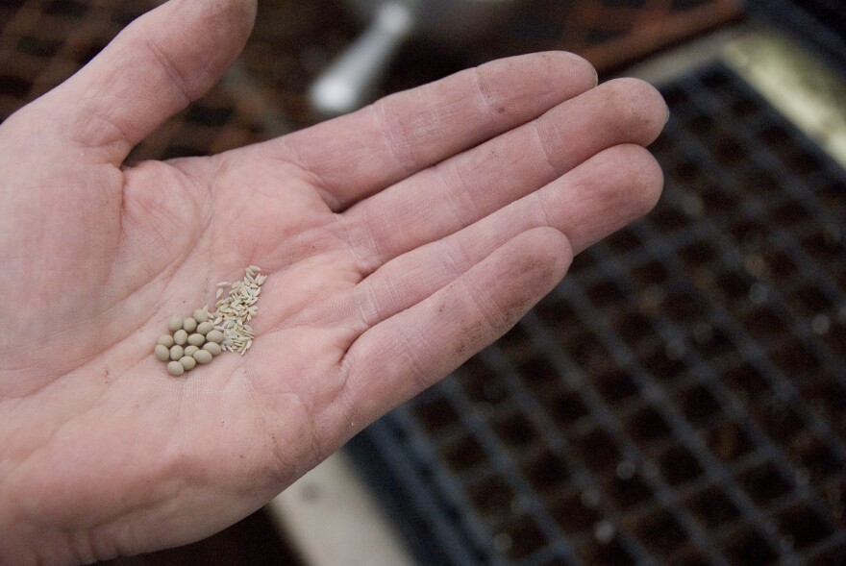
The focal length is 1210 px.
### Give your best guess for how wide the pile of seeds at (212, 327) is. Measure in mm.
Around 15 mm across.

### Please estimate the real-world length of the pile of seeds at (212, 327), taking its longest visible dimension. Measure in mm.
Around 30 mm long.

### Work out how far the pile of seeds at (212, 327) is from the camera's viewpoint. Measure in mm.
It's about 278 mm away.

